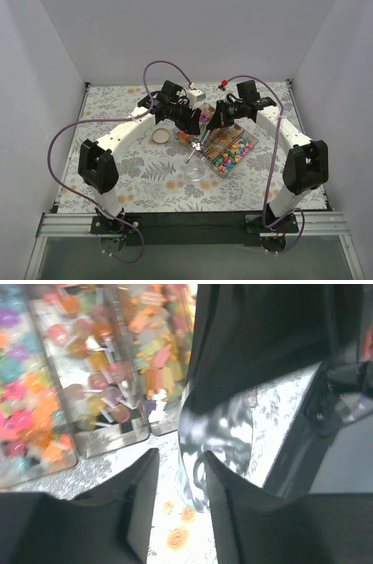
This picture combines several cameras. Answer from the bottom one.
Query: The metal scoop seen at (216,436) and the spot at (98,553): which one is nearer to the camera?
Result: The spot at (98,553)
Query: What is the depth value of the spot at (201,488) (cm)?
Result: 16.4 cm
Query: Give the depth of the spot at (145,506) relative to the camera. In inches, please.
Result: 3.9 in
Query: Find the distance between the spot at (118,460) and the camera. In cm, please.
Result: 30.8 cm
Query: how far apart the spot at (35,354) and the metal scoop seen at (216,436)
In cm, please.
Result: 23.7 cm
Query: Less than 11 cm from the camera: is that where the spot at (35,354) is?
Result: No
